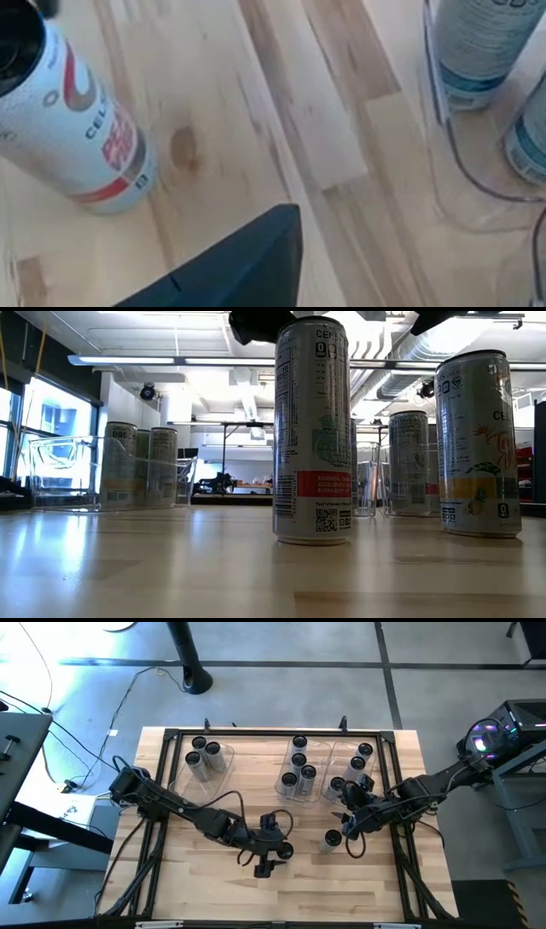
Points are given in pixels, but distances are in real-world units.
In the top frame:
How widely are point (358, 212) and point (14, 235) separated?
0.211 meters

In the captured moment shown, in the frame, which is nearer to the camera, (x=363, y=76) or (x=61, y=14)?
(x=363, y=76)

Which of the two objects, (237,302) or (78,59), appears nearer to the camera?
(237,302)

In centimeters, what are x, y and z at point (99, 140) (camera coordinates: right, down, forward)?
(-8.4, -0.7, 30.2)

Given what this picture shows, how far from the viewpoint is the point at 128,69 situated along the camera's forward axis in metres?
0.417

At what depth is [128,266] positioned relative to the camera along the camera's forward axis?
14.45 inches

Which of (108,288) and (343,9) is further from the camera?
(343,9)

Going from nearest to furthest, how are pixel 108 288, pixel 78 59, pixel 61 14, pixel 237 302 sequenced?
1. pixel 237 302
2. pixel 78 59
3. pixel 108 288
4. pixel 61 14

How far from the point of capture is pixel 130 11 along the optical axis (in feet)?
1.425

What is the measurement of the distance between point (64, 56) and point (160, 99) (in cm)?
14.7

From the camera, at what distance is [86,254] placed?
14.68 inches

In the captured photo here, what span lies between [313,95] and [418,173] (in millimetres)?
92

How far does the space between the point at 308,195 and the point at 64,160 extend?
0.476 feet

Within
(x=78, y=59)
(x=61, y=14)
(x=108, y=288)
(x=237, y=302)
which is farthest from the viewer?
(x=61, y=14)

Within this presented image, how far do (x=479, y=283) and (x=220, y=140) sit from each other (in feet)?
0.632

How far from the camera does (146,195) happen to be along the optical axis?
1.254 feet

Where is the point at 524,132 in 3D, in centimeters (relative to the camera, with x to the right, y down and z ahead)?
(15.1, -1.3, 31.7)

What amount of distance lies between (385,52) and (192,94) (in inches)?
5.49

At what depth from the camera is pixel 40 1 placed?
0.746 feet

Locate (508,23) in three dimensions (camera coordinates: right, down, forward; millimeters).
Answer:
(119, -66, 266)

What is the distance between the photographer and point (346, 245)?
35.5cm

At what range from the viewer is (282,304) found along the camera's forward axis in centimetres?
9.2

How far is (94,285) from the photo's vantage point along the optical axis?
36.5 cm
